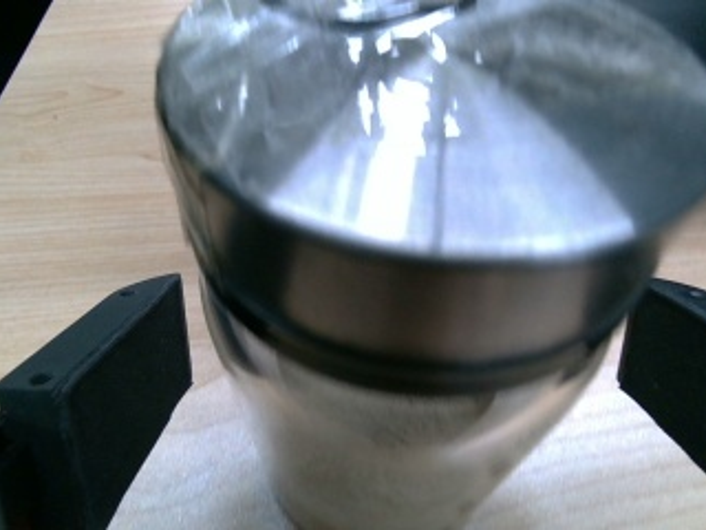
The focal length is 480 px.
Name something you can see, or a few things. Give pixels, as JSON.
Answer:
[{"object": "steel-lidded jar", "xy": [422, 274]}]

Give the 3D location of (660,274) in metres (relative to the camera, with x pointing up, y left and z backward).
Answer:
(-0.004, -0.109, -0.167)

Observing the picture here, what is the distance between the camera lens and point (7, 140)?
206 mm

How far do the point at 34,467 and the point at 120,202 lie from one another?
0.462 ft

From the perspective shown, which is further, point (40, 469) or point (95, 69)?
point (95, 69)

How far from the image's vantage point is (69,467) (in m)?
0.061

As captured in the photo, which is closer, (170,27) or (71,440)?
(71,440)

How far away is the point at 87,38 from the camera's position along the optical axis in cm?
26.3

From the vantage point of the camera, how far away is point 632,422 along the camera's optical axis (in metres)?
0.133

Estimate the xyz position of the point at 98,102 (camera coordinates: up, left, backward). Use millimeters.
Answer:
(76, 119, -225)

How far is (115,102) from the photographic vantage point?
22.5 cm

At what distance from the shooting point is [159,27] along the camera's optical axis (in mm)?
272

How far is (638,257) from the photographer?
0.169m

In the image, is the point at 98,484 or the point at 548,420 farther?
the point at 548,420

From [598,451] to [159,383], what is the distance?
0.114 m

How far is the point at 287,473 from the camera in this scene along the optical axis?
0.110 metres

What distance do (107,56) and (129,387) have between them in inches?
9.43
